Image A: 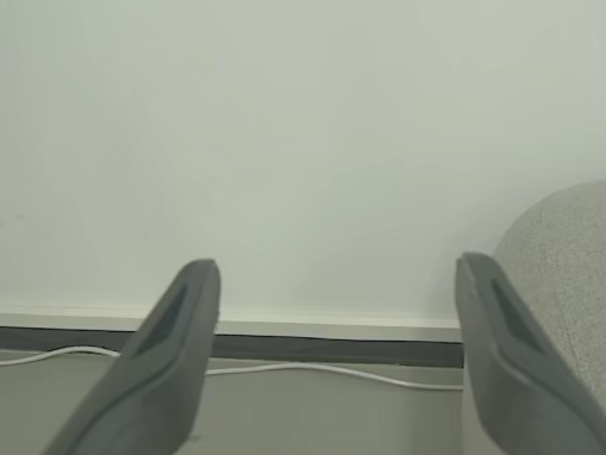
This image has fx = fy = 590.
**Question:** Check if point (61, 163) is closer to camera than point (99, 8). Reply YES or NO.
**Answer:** NO

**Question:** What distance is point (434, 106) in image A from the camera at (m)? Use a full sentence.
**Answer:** Point (434, 106) in image A appears at a camera distance of 0.561 metres.

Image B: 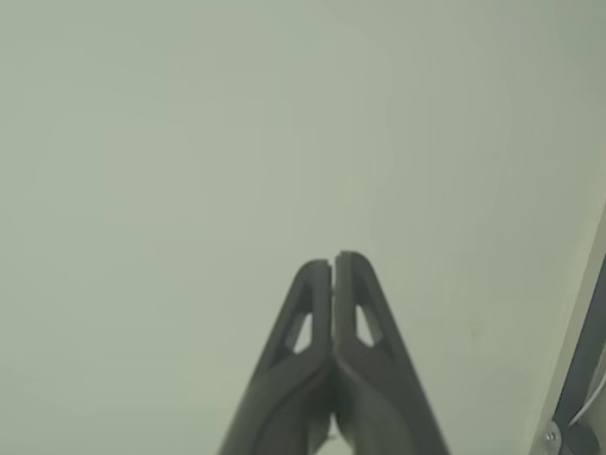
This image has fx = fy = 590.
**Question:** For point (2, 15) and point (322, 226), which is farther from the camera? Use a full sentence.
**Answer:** From the camera's viewpoint, the farther of point (2, 15) and point (322, 226) is point (322, 226).

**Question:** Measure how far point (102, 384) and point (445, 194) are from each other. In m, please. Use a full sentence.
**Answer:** Measured in 3D, the distance from point (102, 384) to point (445, 194) is 0.535 metres.

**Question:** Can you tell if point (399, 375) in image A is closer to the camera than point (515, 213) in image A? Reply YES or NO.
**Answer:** NO

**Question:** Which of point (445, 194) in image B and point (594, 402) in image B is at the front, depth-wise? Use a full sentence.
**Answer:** Between point (445, 194) in image B and point (594, 402) in image B, the one that comes first in depth is point (445, 194) in image B.

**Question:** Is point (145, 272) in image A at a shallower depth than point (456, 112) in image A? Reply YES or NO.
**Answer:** NO

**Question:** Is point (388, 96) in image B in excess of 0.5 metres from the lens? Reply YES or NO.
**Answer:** YES

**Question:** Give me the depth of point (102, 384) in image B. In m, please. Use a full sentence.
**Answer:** The distance from the camera to point (102, 384) in image B is 0.824 metres.

